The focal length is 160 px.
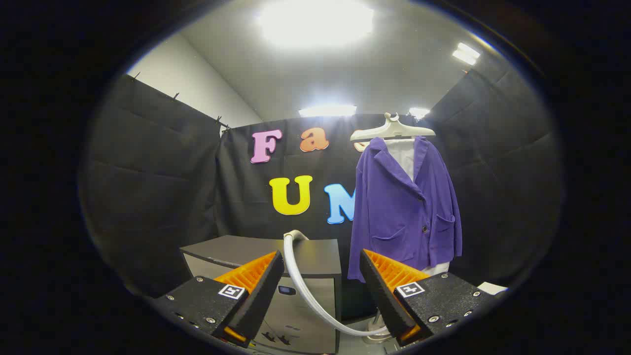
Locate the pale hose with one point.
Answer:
[295, 273]

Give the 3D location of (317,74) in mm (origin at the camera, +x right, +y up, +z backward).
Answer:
(-43, 1932, -1929)

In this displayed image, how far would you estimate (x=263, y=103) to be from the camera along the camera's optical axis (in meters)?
2.575

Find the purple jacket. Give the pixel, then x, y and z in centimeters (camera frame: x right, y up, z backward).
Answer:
[402,212], at (27.6, -10.9, -48.7)

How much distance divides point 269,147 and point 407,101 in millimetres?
2986

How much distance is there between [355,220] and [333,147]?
2.685ft

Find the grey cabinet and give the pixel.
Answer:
(317,291)

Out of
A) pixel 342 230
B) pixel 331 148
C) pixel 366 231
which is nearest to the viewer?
pixel 366 231

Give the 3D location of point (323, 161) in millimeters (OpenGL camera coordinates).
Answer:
(27, 192, -1188)

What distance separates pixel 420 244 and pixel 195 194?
1.310 metres

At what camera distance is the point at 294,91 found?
237.4 centimetres

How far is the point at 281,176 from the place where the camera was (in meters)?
1.169

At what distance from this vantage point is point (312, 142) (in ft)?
4.044

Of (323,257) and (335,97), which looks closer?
(323,257)

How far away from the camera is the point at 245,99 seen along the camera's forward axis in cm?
232.6

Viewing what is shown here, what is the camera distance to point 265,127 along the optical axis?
1.268 meters

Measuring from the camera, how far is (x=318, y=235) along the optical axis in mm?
1050

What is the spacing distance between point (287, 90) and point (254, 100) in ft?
2.189

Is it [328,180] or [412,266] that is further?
[328,180]

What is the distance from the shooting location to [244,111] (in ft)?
7.627
